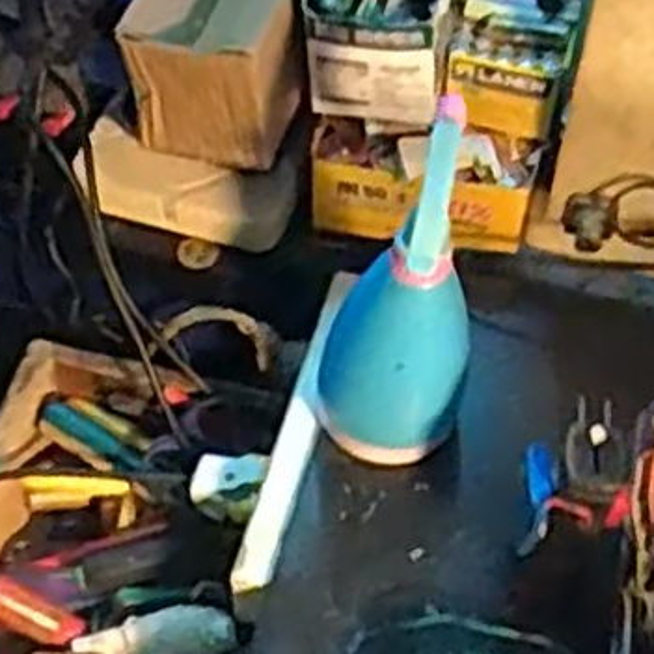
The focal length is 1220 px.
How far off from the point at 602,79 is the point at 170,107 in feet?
0.841

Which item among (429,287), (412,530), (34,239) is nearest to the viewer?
(429,287)

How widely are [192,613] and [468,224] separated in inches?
11.53

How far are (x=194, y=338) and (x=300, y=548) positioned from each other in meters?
0.204

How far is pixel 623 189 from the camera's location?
0.737 metres

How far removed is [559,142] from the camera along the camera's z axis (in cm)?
75.1

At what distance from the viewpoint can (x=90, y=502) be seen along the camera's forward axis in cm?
81.2

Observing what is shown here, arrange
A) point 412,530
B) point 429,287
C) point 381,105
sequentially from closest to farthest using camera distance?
point 429,287, point 412,530, point 381,105

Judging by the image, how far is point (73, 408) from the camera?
2.659 feet

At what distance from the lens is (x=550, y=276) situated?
82.1 centimetres

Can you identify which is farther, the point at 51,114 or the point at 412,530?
the point at 51,114

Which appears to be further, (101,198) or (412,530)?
(101,198)

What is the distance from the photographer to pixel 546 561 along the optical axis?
0.654 meters

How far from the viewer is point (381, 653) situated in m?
0.635

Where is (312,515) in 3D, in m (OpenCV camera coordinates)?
(-0.008, 0.104, 0.681)

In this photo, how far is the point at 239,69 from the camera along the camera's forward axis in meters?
0.682

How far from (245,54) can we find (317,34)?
53mm

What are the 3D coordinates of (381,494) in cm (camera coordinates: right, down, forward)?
(3.1, 9.4, 68.9)

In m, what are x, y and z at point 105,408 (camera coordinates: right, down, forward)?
(-0.147, 0.054, 0.824)

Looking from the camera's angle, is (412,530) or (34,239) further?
(34,239)

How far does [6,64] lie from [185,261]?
182 millimetres

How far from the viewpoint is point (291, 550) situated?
66.8cm

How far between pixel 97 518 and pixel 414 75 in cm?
35.0
